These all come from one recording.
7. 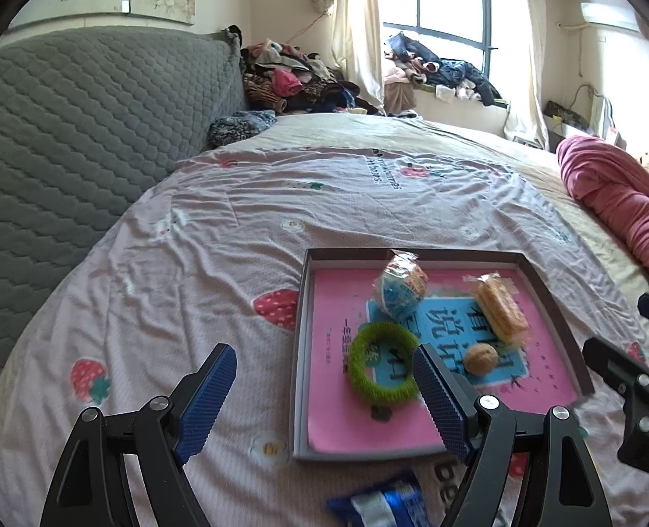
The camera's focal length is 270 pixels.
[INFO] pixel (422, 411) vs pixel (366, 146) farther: Pixel (366, 146)
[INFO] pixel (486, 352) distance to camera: 20.5 centimeters
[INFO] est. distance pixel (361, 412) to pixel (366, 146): 77.3 centimeters
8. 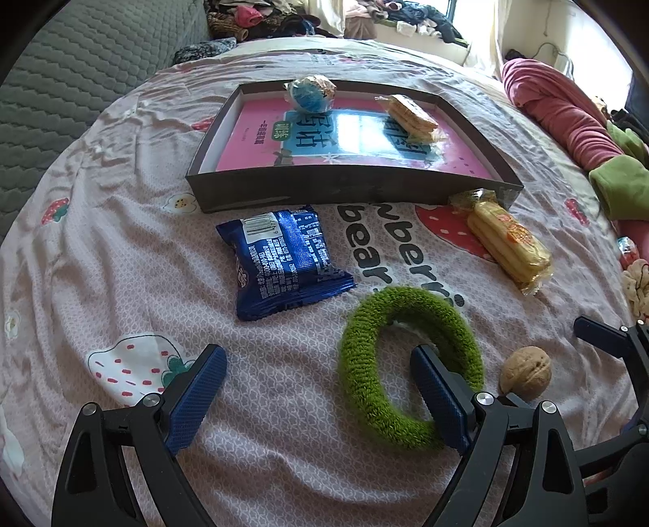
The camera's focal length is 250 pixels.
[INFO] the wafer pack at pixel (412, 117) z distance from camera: 22.9 centimeters
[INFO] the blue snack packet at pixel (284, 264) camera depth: 13.5 centimeters
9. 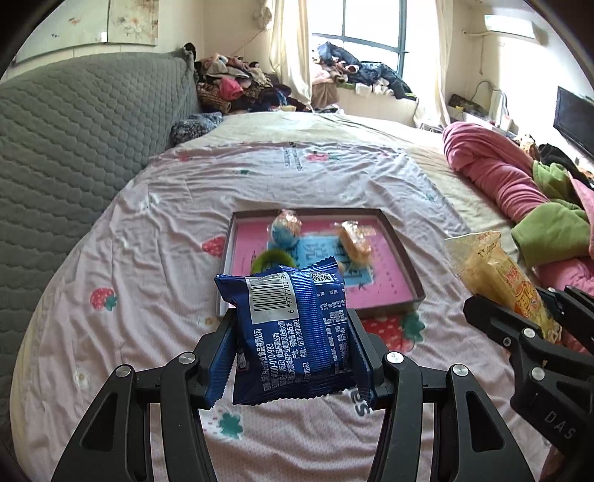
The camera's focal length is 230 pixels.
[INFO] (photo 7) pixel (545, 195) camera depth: 57.8 centimeters
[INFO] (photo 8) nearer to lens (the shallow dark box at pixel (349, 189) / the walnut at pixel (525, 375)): The walnut
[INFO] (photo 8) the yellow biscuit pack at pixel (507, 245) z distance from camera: 14.4 centimeters
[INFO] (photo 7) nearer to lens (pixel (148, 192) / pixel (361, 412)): Pixel (361, 412)
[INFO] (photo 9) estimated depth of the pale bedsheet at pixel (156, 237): 42.1 centimeters
